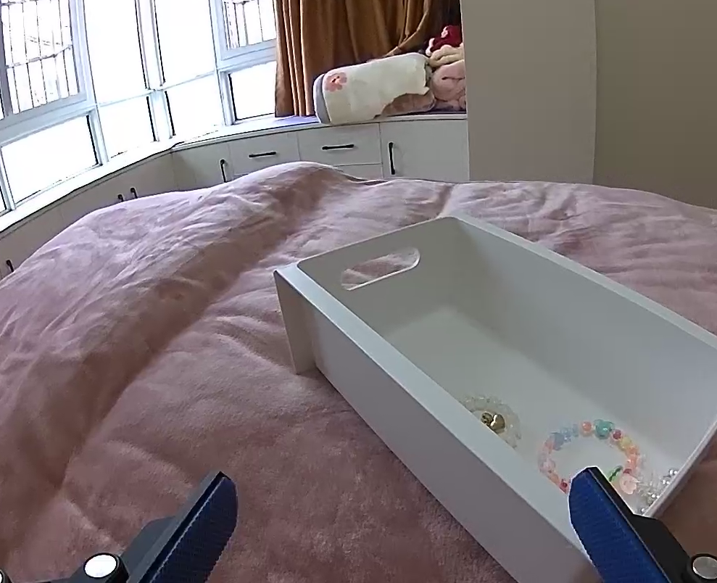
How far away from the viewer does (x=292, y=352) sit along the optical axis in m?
0.371

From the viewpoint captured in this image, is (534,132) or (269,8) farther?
(269,8)

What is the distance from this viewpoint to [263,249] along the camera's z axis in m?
0.600

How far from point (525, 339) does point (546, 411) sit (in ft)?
0.243

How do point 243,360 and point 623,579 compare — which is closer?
point 623,579

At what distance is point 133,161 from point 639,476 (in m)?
2.173

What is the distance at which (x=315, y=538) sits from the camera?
0.234 m

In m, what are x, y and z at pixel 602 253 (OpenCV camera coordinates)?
(0.306, -0.057, 0.506)

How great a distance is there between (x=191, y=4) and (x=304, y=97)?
1.182 metres

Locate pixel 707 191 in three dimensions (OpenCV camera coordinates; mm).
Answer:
(1096, -372, 1085)

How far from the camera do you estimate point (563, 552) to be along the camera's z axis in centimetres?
14.0

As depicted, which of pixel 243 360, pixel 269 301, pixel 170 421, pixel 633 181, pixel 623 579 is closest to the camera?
pixel 623 579

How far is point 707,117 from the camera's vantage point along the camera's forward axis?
98.5 centimetres

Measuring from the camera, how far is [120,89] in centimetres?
232.6

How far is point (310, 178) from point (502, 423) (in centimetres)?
61.1

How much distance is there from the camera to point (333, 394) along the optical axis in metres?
0.354

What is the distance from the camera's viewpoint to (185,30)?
7.735ft

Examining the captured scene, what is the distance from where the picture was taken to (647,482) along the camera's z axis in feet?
0.764

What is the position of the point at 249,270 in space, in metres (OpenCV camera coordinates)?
(-0.137, -0.029, 0.550)

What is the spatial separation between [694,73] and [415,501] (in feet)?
4.709

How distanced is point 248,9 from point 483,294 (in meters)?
2.820

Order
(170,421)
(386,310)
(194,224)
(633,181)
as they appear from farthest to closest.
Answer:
(633,181) → (194,224) → (386,310) → (170,421)

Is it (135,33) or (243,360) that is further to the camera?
(135,33)
